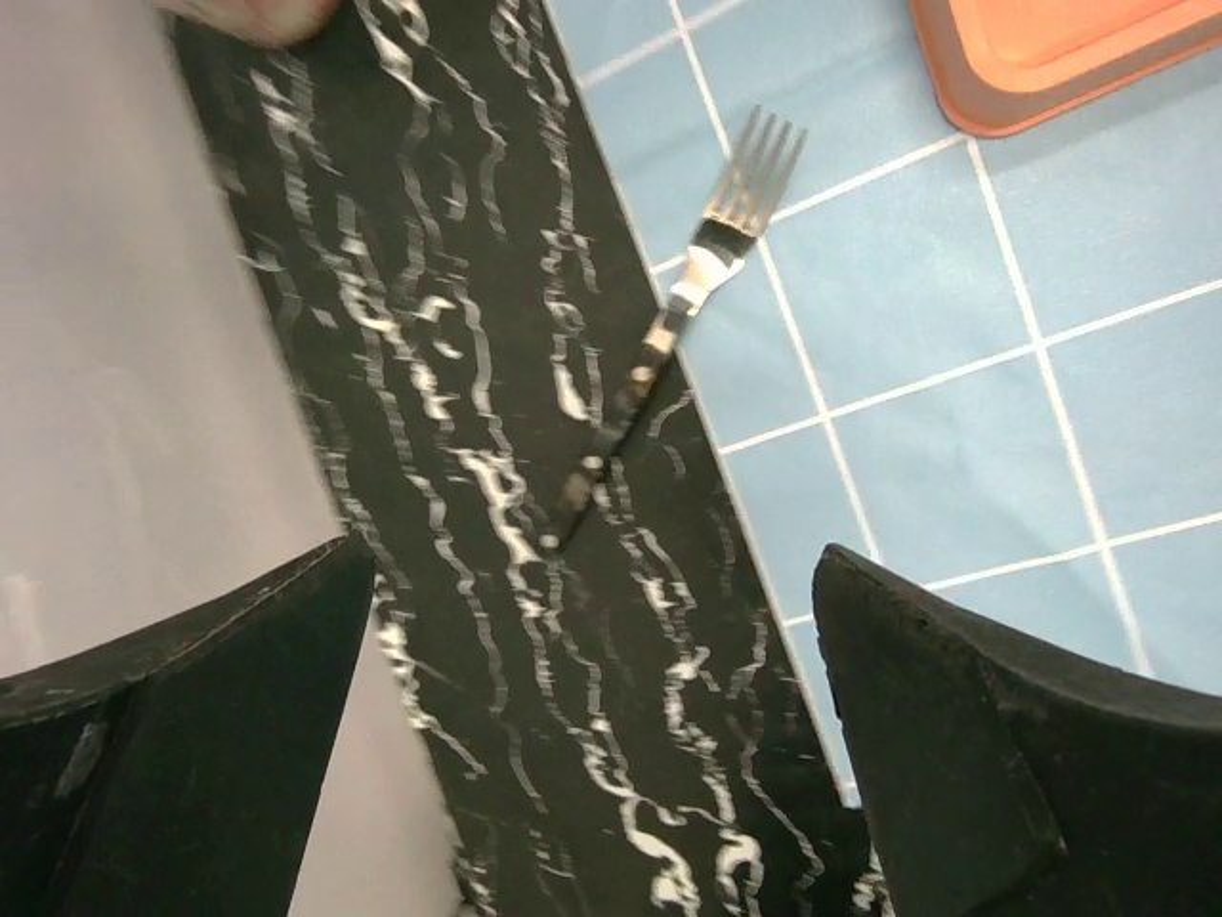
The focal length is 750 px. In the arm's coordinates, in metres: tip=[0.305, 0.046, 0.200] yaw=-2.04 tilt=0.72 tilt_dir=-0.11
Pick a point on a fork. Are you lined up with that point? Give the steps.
Fork: pixel (753, 182)
Going straight down, the gripper lands at: (723, 422)
Gap right in the image ≈ 0.010 m
Gap up in the image ≈ 0.098 m
Image right, in the arm's axes = (cos(yaw), sin(yaw)) = (cos(-2.04), sin(-2.04)) = (-0.452, -0.892)
Image up, in the arm's axes = (-sin(yaw), cos(yaw)) = (0.892, -0.452)
Move = gap right × image right + gap up × image up = 0.010 × (-0.452, -0.892) + 0.098 × (0.892, -0.452) = (0.083, -0.053) m
Goal = tip + move = (0.305, 0.046) + (0.083, -0.053) = (0.388, -0.007) m
Length of the move = √(0.083² + (-0.053)²) = 0.098 m
Lined up (within 0.02 m)? 0.098 ≥ 0.02, so no
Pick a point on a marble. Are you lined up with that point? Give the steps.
Marble: pixel (604, 698)
Going straight down, the gripper lands at: (723, 422)
Gap right in the image ≈ -0.055 m
Gap up in the image ≈ -0.141 m
Image right, in the arm's axes = (cos(yaw), sin(yaw)) = (cos(-2.04), sin(-2.04)) = (-0.452, -0.892)
Image up, in the arm's axes = (-sin(yaw), cos(yaw)) = (0.892, -0.452)
Move = gap right × image right + gap up × image up = -0.055 × (-0.452, -0.892) + (-0.141) × (0.892, -0.452) = (-0.101, 0.113) m
Goal = tip + move = (0.305, 0.046) + (-0.101, 0.113) = (0.204, 0.159) m
Length of the move = √((-0.101)² + 0.113²) = 0.152 m
Lined up (within 0.02 m)? 0.152 ≥ 0.02, so no
